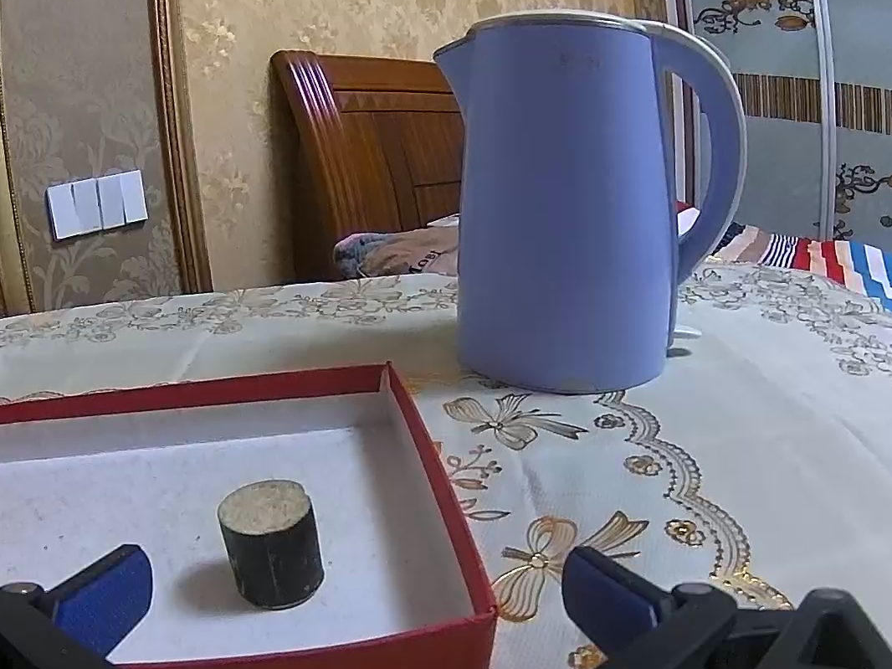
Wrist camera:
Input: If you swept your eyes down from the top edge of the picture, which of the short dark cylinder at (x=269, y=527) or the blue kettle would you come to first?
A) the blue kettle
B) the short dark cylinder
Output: A) the blue kettle
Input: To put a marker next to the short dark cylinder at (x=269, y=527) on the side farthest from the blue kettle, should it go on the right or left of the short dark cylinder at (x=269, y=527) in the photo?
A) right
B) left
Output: B) left
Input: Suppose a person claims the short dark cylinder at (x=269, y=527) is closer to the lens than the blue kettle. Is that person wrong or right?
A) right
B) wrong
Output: A) right
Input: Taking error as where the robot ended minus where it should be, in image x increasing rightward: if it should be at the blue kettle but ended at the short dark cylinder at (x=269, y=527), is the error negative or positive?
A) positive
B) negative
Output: B) negative
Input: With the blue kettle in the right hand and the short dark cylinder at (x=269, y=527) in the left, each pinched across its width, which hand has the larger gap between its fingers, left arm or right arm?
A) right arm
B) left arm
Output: A) right arm
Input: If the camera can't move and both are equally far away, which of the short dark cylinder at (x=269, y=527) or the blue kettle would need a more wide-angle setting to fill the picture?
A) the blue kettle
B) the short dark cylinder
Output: A) the blue kettle
